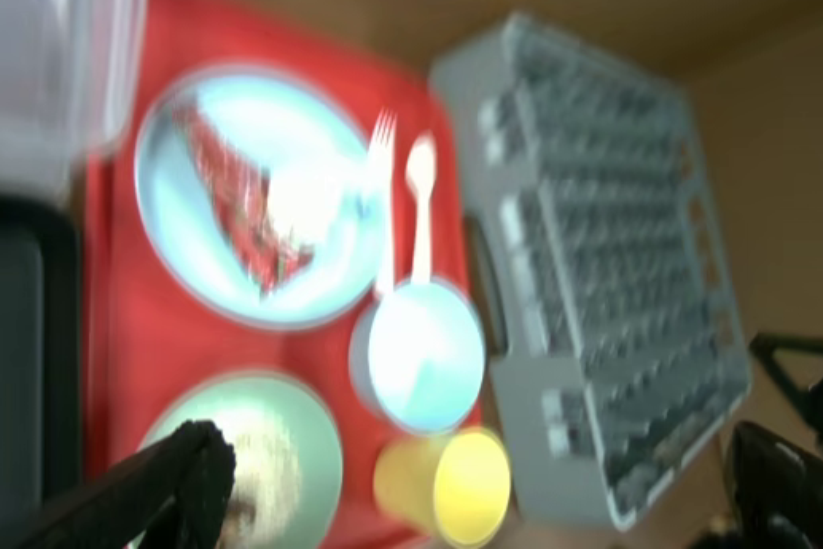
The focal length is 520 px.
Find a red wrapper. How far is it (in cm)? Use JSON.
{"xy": [234, 180], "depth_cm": 34.0}
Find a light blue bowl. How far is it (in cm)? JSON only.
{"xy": [271, 113], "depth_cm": 38.7}
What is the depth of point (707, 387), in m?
0.773
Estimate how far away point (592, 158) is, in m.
0.666
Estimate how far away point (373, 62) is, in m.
0.465
